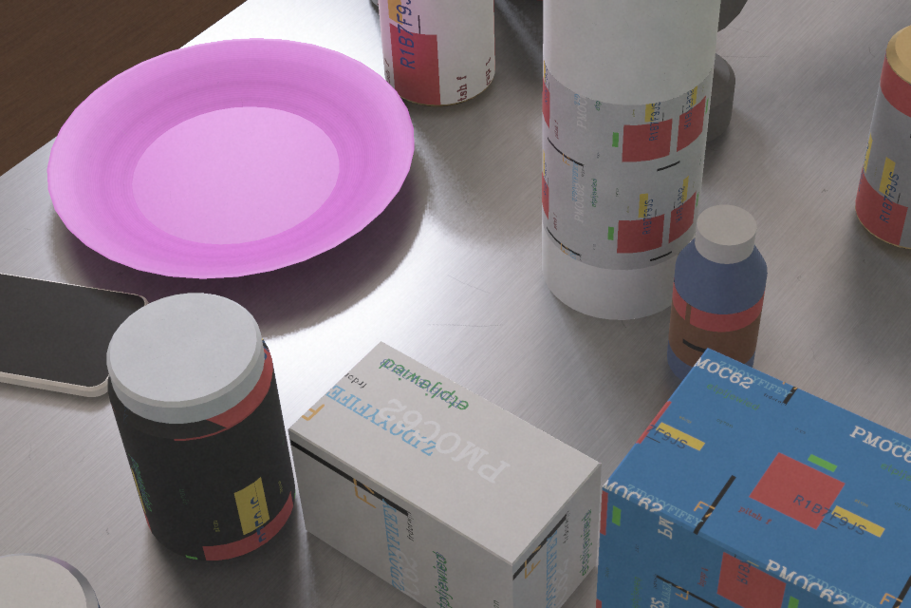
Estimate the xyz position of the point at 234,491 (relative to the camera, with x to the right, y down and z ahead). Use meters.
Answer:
(-0.104, 0.089, 0.732)

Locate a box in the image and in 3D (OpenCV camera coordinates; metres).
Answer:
(444, 489), at (-0.005, 0.083, 0.696)

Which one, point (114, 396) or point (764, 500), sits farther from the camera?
point (114, 396)

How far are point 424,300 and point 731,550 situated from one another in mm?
513

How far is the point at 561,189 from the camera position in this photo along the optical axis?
82.8cm

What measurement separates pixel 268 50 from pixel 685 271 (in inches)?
14.53

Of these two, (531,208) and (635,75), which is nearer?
(635,75)

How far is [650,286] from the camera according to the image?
860 millimetres

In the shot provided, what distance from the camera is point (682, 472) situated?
40.7 centimetres

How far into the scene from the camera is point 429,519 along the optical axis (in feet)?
2.26

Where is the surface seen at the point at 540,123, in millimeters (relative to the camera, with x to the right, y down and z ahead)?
(55, -117, 999)

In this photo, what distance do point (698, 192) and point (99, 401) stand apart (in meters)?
0.35

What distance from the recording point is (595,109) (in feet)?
2.53

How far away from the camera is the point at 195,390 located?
0.69 metres

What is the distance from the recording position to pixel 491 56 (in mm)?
1008

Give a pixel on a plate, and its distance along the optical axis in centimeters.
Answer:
[231, 158], 98.0 centimeters

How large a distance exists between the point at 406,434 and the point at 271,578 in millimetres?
111

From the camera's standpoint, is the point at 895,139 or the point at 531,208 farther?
the point at 531,208

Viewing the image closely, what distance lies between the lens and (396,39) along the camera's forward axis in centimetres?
98.2
